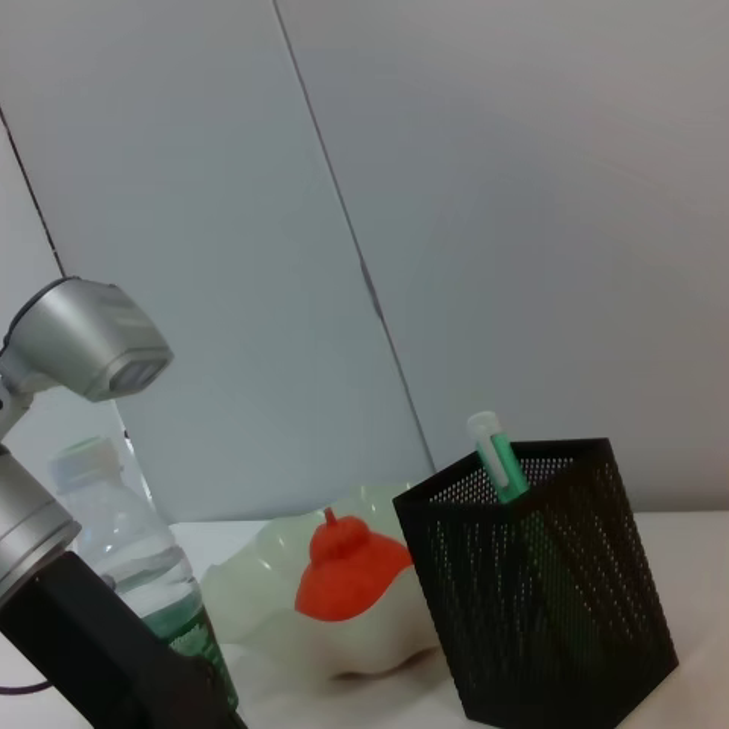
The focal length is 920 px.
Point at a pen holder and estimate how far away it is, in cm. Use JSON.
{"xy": [538, 588], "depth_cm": 36.5}
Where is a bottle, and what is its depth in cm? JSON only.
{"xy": [126, 542], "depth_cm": 43.6}
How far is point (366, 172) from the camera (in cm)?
69.9
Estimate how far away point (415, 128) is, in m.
0.656
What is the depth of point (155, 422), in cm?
98.5
